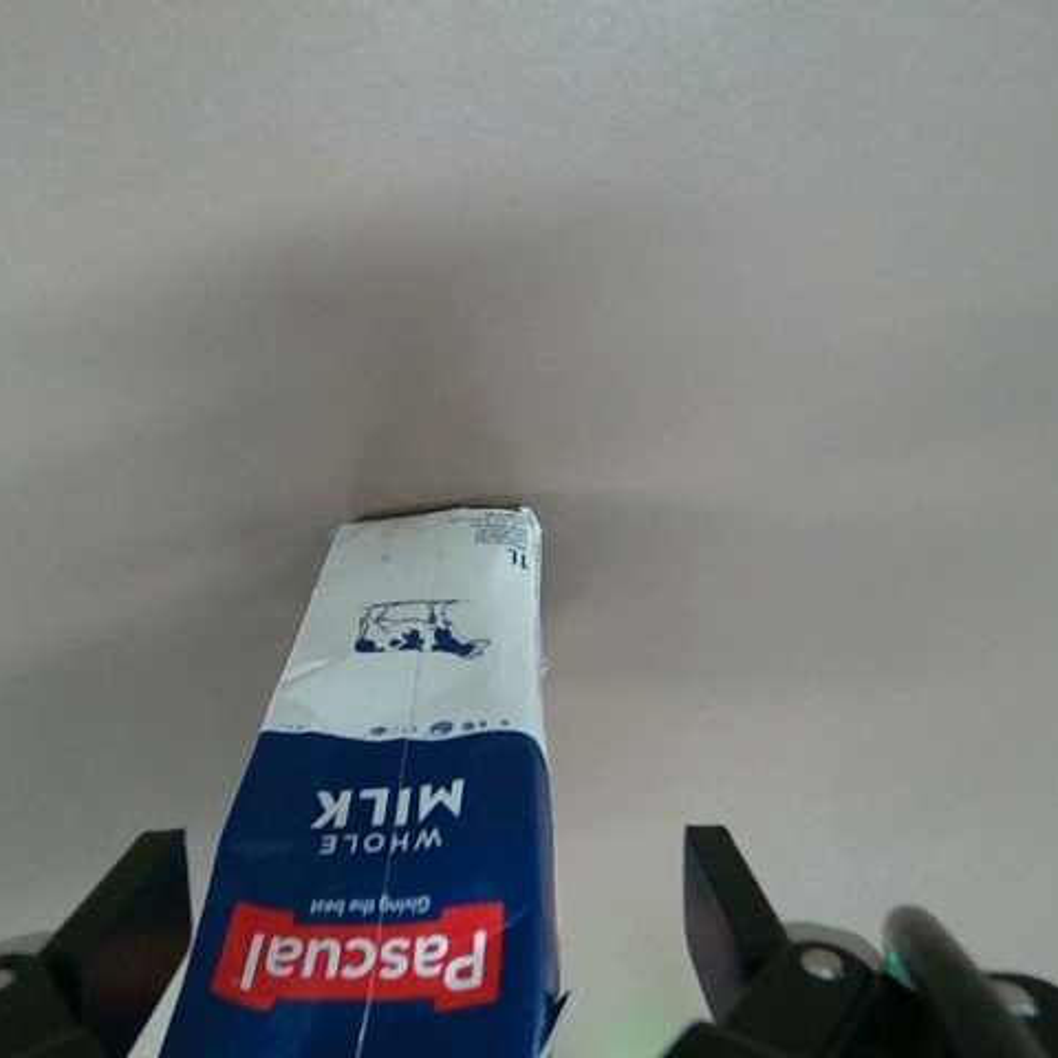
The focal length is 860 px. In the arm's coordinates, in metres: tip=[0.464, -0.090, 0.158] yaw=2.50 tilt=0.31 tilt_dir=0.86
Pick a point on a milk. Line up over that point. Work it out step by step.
Milk: at (411, 770)
Spot straight below the gripper: (463, 545)
Gap right in the picture ≈ -0.006 m
Gap up in the picture ≈ 0.005 m, after correcting for the viewing angle (in raw pixels, the point is below the landing spot)
Picture right, in the arm's axes = (cos(yaw), sin(yaw)) = (cos(2.50), sin(2.50)) = (-0.801, 0.598)
Picture up, in the arm's axes = (-sin(yaw), cos(yaw)) = (-0.598, -0.801)
Move = gap right · picture right + gap up · picture up = -0.006 · (-0.801, 0.598) + 0.005 · (-0.598, -0.801) = (0.002, -0.008) m
Goal = tip + move = (0.464, -0.090) + (0.002, -0.008) = (0.466, -0.098) m
Distance to move = √(0.002² + (-0.008)²) = 0.008 m
Already lined up (within 0.02 m)? 0.008 < 0.02, so yes
